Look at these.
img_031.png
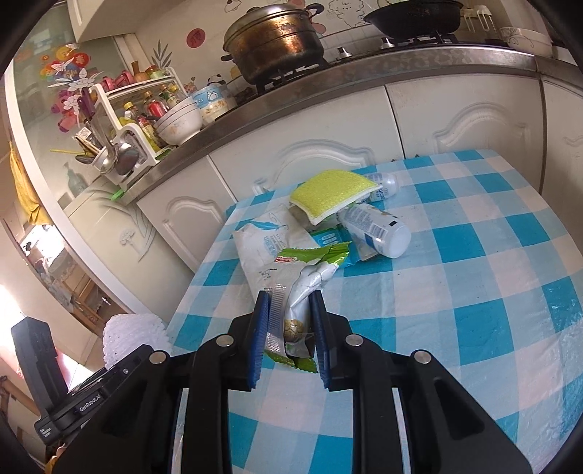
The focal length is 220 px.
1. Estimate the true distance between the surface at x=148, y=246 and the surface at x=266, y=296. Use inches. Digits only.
33.7
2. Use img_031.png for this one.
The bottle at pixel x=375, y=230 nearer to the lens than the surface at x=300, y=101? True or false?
true
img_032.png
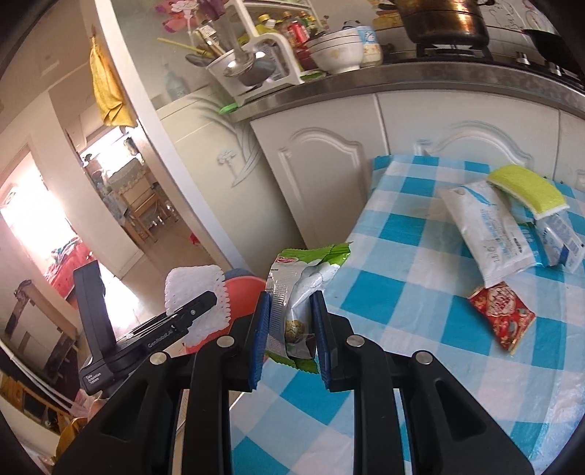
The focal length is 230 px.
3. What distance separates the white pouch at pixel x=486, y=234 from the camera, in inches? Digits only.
7.1
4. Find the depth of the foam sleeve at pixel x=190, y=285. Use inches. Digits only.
9.2
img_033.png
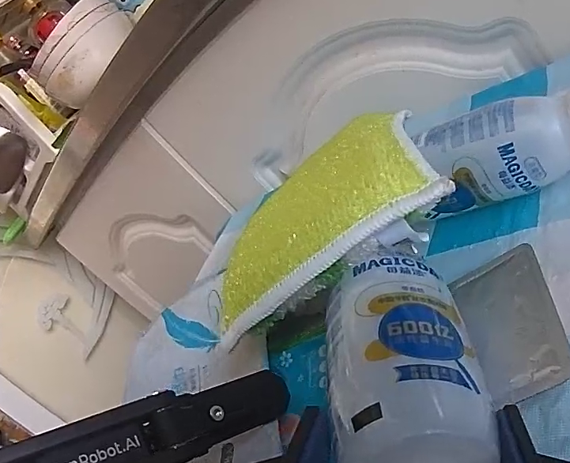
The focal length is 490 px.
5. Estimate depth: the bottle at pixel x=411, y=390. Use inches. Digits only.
3.8
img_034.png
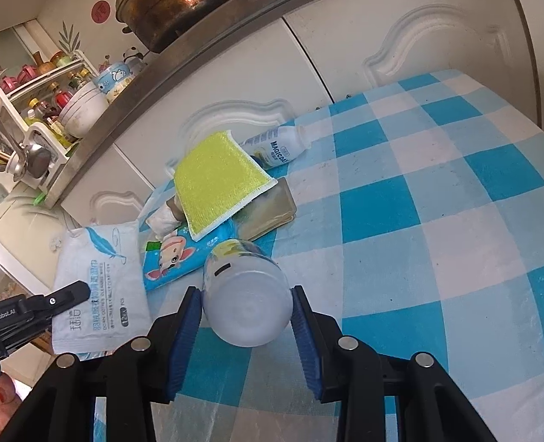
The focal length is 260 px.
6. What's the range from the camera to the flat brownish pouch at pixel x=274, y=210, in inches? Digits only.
8.8
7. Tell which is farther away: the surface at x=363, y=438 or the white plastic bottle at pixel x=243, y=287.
white plastic bottle at pixel x=243, y=287
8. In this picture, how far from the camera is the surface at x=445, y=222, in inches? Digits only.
5.5
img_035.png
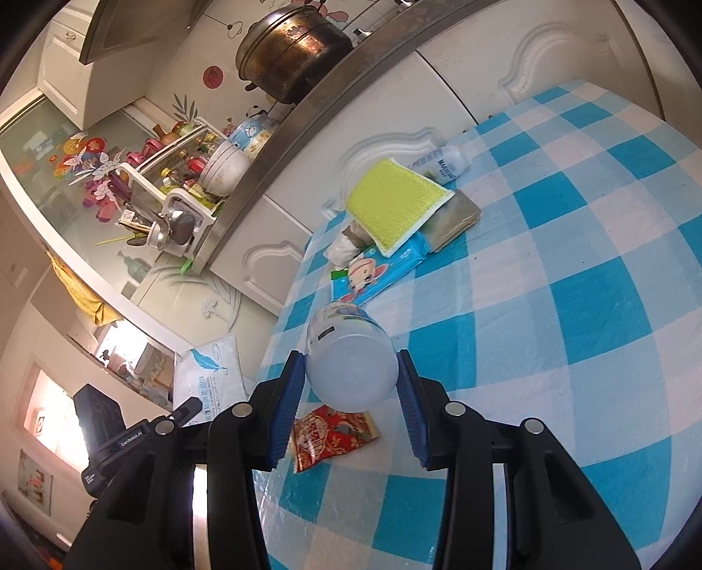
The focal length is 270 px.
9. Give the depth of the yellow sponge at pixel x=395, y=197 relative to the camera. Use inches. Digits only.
10.6
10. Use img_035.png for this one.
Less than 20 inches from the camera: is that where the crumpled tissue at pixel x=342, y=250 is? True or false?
true
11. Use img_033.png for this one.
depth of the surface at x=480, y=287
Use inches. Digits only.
6.2
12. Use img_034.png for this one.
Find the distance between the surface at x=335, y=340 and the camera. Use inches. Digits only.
3.2
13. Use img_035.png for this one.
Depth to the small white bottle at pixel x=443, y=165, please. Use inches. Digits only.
10.5
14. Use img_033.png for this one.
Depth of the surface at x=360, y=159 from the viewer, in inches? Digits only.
6.5
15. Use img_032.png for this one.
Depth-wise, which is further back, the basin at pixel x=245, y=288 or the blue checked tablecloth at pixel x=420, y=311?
basin
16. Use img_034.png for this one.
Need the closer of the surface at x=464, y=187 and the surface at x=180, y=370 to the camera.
surface at x=180, y=370
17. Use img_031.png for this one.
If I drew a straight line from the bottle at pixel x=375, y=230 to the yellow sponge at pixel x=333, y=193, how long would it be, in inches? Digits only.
2.6
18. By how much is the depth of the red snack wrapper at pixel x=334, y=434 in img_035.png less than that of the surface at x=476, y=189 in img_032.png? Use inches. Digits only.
1.1
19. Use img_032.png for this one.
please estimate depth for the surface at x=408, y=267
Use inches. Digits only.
9.1
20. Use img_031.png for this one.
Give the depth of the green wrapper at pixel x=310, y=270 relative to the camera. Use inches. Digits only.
4.4
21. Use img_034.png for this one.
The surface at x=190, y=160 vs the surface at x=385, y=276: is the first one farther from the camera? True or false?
true
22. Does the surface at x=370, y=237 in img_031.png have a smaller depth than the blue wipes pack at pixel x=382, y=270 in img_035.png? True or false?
true
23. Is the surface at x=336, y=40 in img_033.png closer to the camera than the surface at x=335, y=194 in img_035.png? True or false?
true
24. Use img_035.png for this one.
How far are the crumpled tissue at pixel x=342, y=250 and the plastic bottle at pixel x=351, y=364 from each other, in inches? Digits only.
9.8
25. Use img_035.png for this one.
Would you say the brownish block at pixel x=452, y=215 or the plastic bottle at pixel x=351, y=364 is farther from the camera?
brownish block
